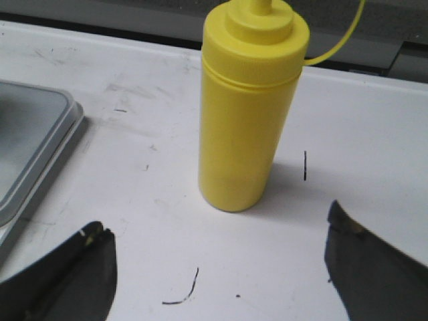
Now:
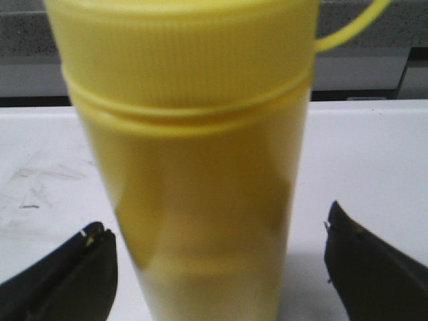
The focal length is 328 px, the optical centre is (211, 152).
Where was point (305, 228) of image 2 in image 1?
[292, 152]
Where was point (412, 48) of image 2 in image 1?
[404, 41]
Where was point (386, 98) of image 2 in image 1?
[378, 75]
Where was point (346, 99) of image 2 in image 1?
[348, 70]
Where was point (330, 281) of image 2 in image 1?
[298, 182]
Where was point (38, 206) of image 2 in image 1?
[126, 111]
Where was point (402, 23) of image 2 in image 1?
[398, 22]
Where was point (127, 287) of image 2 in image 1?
[182, 165]
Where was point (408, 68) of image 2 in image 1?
[400, 55]
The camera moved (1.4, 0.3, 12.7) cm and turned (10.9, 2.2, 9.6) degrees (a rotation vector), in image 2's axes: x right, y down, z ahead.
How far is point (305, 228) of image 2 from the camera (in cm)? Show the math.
Match in image 1: (292, 152)
Lens distortion: small
With the camera's turn undone = (292, 152) rotated by (-10.9, -2.2, -9.6) degrees = (284, 202)
Shift in y = 202 − 228 = -26 px
Pixels from centre = 202 − 152 = 50 px
Depth = (focal length × move down − pixels from centre × move ahead) ÷ shift = (328 × 0.3 − 50 × 12.7) ÷ (-26) = (98.4 − 635) ÷ (-26) = -536.6 ÷ (-26) = 20.6 cm
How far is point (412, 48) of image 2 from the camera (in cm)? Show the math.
Match in image 1: (404, 41)
Lens distortion: small
With the camera's turn undone = (404, 41) rotated by (-10.9, -2.2, -9.6) degrees = (364, 81)
Shift in x = 364 − 412 = -48 px
Pixels from centre = 364 − 211 = 153 px
Depth = (focal length × move right − pixels from centre × move ahead) ÷ shift = (328 × 1.4 − 153 × 12.7) ÷ (-48) = (459.2 − 1943.1) ÷ (-48) = -1483.9 ÷ (-48) = 30.9 cm
